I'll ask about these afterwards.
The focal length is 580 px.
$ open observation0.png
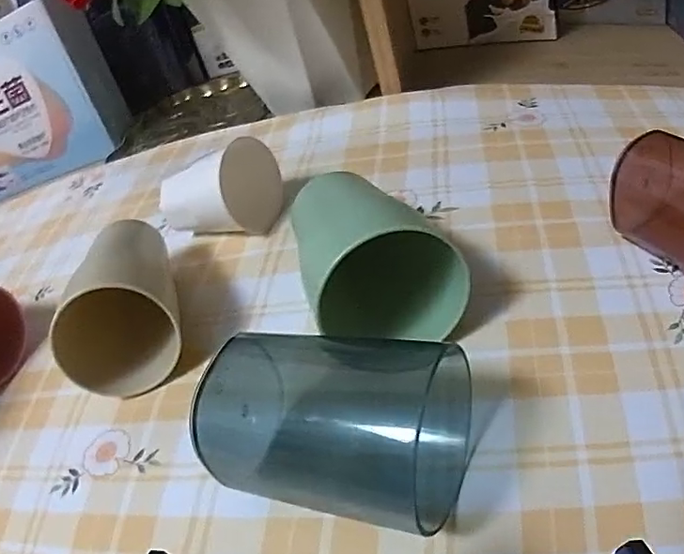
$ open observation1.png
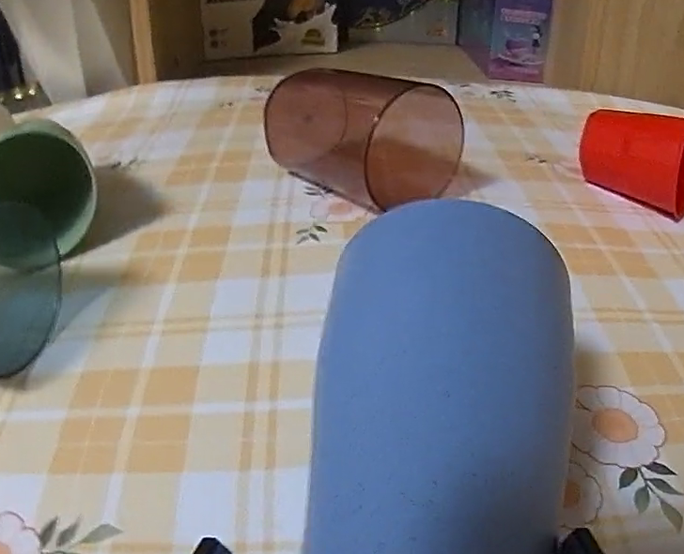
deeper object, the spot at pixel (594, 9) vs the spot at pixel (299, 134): the spot at pixel (594, 9)
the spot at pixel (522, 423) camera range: 10.9 cm
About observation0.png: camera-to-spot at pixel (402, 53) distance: 53.7 cm
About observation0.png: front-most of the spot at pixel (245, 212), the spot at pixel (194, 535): the spot at pixel (194, 535)
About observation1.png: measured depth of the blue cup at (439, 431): 10.5 cm
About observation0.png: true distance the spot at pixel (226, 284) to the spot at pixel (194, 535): 16.7 cm
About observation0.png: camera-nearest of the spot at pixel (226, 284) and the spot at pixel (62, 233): the spot at pixel (226, 284)
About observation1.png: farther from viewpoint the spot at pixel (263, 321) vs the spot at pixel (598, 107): the spot at pixel (598, 107)
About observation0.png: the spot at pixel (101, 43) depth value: 69.2 cm
